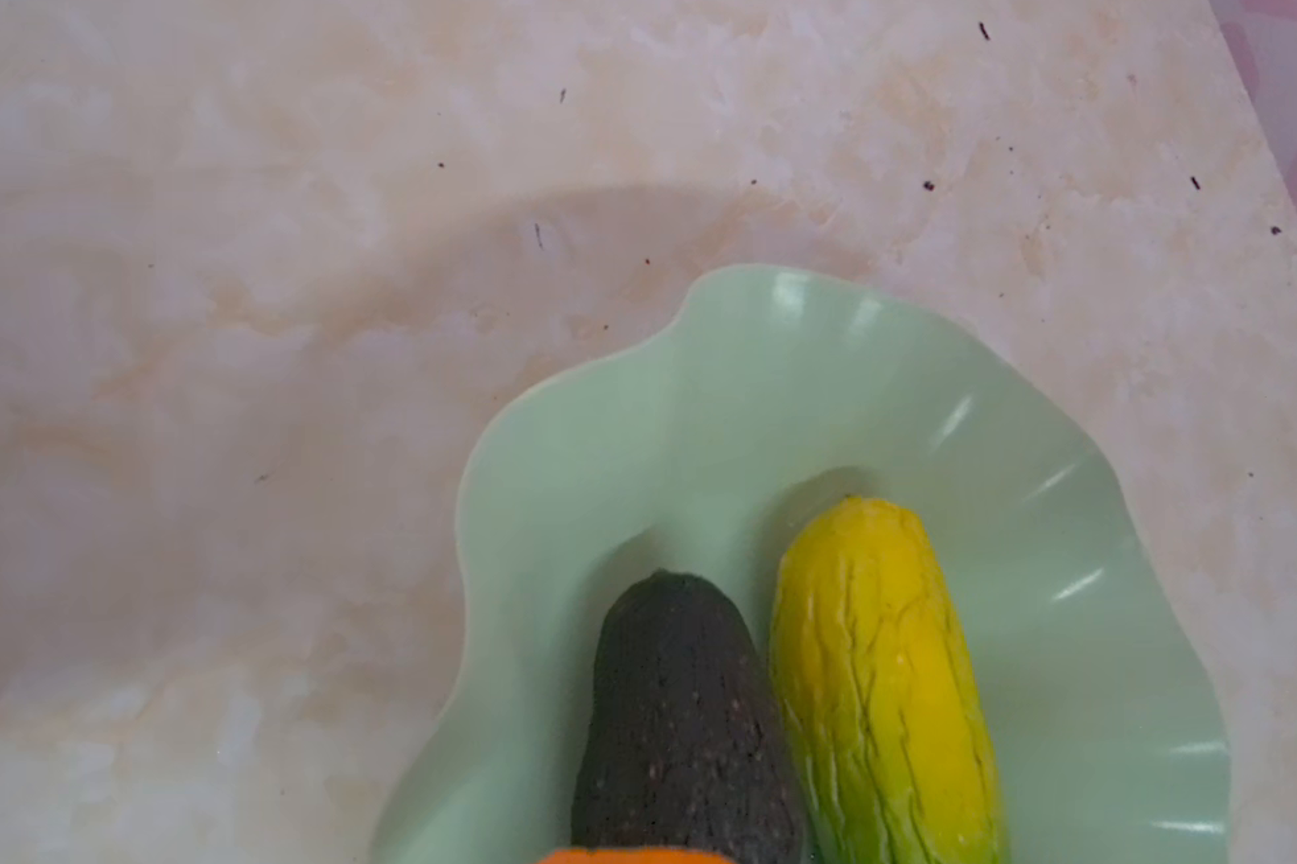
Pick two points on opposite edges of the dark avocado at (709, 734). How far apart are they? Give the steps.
Real size ≈ 4.3 cm
Edges: (592, 718), (787, 746)
Size in pixels = √((787 − 592)² + (746 − 718)²) = 197 px
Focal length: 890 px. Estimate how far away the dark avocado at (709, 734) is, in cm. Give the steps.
Depth = focal length × real size / size in pixels = 890 × 4.3 / 197 = 19.4 cm
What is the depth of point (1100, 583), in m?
0.255
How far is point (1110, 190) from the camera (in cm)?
41.1
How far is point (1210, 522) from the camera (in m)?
0.379
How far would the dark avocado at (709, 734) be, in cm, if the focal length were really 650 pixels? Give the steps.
Depth = focal length × real size / size in pixels = 650 × 4.3 / 197 = 14.2 cm
